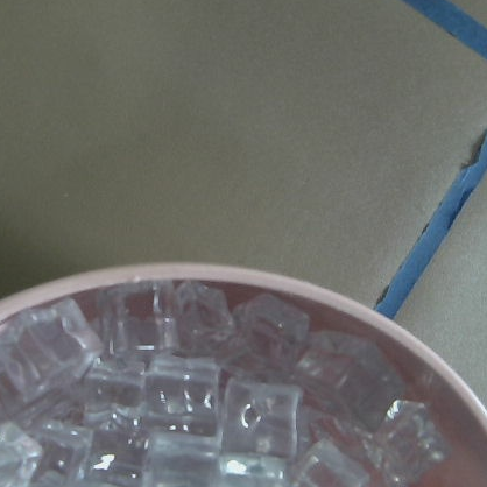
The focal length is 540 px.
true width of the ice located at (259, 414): 24 mm
